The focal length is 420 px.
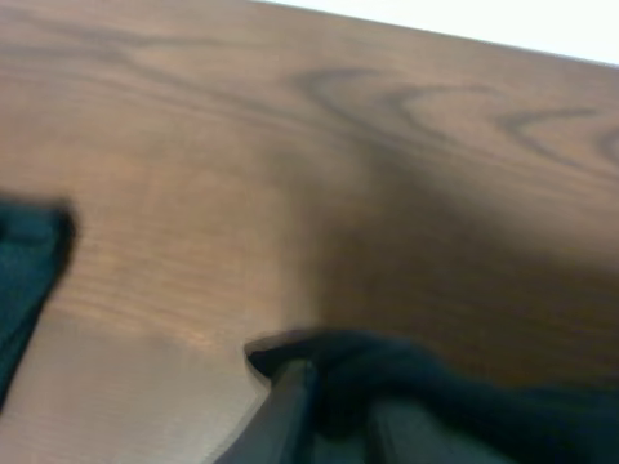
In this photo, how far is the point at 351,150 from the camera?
0.368m

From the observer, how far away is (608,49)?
398 millimetres

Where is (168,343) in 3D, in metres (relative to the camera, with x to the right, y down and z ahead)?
(-0.102, 0.081, 0.309)

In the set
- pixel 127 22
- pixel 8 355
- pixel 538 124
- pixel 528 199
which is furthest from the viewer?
pixel 127 22

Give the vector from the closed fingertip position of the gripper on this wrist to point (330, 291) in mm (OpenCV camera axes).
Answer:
(13, 12, 228)

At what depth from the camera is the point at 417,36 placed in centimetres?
41.6

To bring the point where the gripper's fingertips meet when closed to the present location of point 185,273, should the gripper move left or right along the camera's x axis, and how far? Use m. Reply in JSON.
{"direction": "left", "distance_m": 0.099}

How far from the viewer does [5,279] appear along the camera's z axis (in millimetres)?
299

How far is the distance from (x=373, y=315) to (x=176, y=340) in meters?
0.147

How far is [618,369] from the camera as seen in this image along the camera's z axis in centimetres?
30.4

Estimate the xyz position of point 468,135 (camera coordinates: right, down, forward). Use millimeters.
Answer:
(146, -88, 375)

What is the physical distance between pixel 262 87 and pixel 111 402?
28.6cm

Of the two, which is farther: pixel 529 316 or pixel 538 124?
pixel 538 124

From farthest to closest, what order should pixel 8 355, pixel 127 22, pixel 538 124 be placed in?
pixel 127 22 → pixel 538 124 → pixel 8 355

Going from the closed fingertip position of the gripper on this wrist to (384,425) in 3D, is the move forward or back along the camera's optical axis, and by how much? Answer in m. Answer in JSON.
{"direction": "back", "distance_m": 0.030}

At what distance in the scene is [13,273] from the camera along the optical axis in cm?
30.0

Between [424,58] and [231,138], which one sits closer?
[231,138]

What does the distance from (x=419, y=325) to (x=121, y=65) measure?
0.354 metres

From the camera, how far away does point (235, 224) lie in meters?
0.342

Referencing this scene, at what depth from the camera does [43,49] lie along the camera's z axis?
403 mm

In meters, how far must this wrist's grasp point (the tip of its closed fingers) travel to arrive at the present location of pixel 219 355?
0.229

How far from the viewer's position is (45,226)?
0.311 meters

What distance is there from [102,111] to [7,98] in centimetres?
8.6

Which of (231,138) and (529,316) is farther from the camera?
(231,138)

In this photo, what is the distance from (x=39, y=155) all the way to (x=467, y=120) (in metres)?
0.377

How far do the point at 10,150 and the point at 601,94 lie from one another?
54.4 centimetres

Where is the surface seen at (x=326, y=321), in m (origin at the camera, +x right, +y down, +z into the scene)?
(0.014, 0.067, 0.315)
